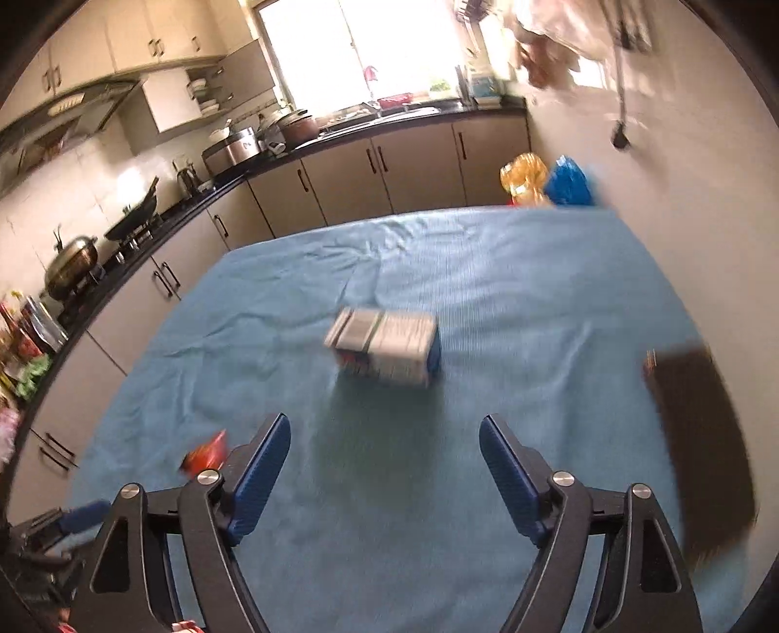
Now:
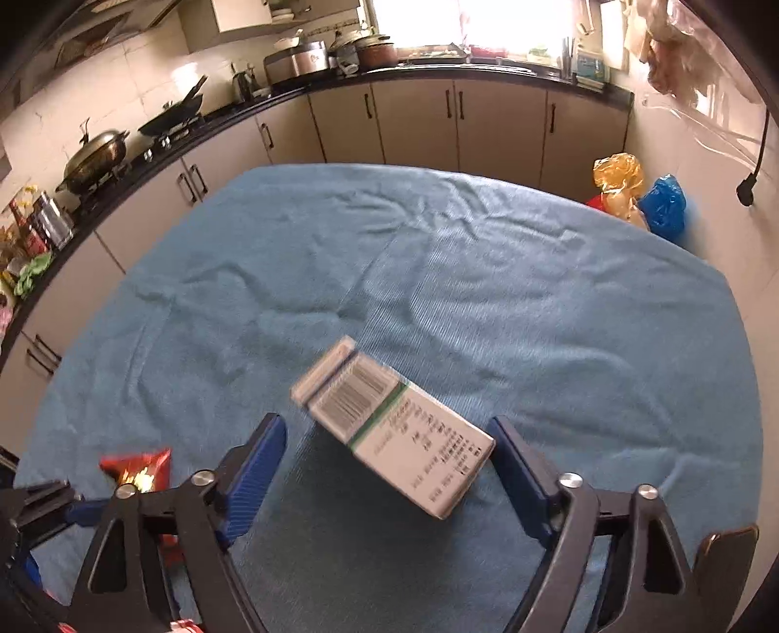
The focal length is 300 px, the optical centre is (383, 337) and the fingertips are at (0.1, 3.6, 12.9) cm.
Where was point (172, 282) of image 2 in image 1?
[197, 338]
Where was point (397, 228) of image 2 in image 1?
[356, 262]
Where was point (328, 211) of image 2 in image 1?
[306, 264]
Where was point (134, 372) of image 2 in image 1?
[184, 400]
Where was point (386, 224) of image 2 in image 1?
[348, 262]
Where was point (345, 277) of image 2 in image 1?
[331, 297]
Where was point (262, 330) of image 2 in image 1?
[285, 340]
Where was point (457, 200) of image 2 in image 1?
[391, 234]
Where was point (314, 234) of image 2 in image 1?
[301, 280]
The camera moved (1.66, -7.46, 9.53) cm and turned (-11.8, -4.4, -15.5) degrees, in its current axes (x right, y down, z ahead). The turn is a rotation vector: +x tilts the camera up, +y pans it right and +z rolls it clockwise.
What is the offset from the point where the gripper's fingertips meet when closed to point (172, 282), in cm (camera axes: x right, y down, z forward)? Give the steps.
Same point in image 1: (197, 338)
Lens distortion: too large to triangulate
Estimated depth ≈ 25.0 cm
Right of the camera ≈ -22.0 cm
Down from the camera ≈ -5.6 cm
Offset = (right, down, depth) − fingertips = (-22.0, -5.6, 25.0) − (0.1, 3.6, 12.9) = (-22.1, -9.2, 12.1) cm
Would closing now pinch that exact spot? no
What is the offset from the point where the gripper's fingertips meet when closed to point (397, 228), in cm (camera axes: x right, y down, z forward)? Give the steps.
Same point in image 1: (356, 262)
Lens distortion: small
With the camera's turn undone = (356, 262) rotated by (11.8, 4.4, 15.5) degrees = (409, 191)
Shift in y = 191 − 228 = -37 px
Pixels from centre = 191 − 337 = -146 px
Depth = (focal length × move down − pixels from centre × move ahead) / shift = (300 × (-7.46) − (-146) × 9.53) / (-37) = (-2238 − (-1391.38)) / (-37) = -846.62 / (-37) = 22.9 cm
Right of the camera ≈ 1.1 cm
Down from the camera ≈ -8.7 cm
Offset = (right, down, depth) − fingertips = (1.1, -8.7, 22.9) − (0.1, 3.6, 12.9) = (1.0, -12.3, 10.0) cm
Would closing now pinch that exact spot? no
